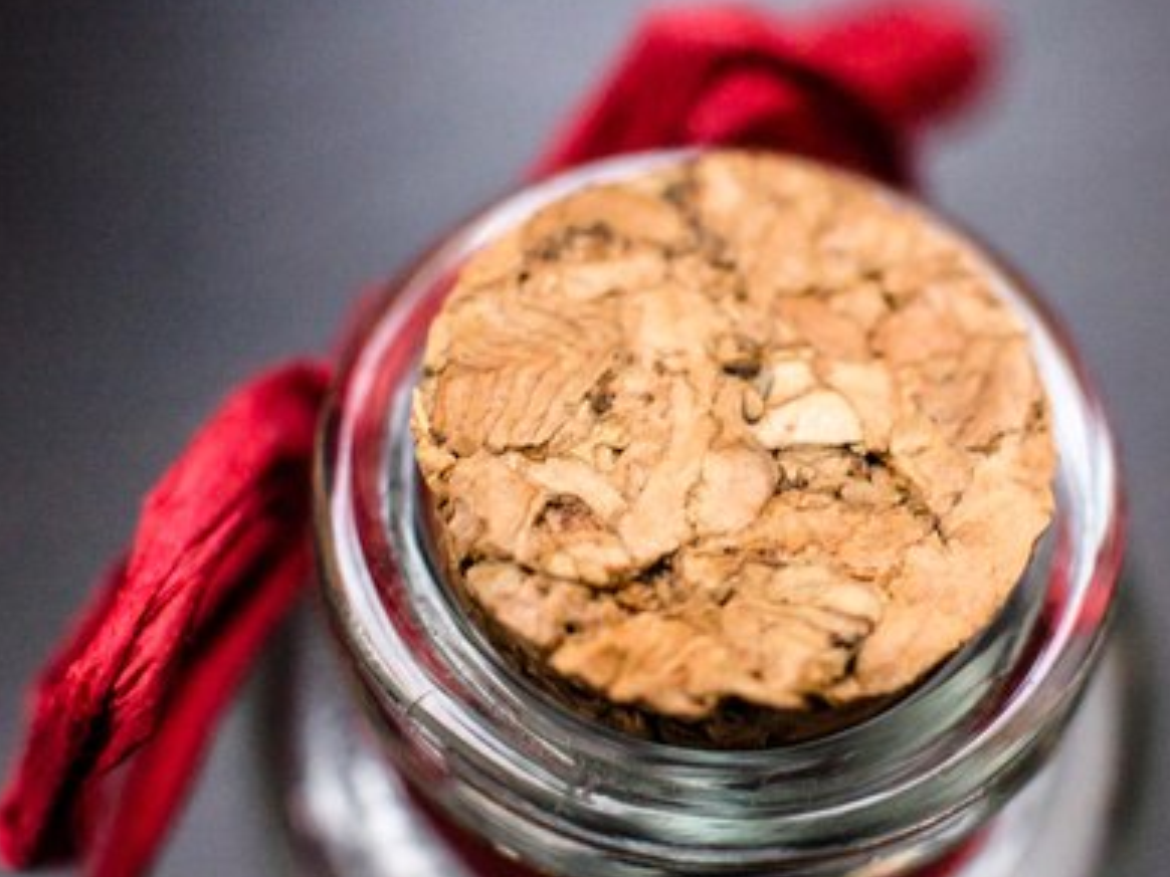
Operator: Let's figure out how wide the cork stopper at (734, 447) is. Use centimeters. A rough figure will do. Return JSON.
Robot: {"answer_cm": 2}
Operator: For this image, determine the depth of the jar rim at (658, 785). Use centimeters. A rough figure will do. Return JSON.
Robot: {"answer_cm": 10}
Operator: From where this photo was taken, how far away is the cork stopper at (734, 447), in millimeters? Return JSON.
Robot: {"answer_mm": 106}
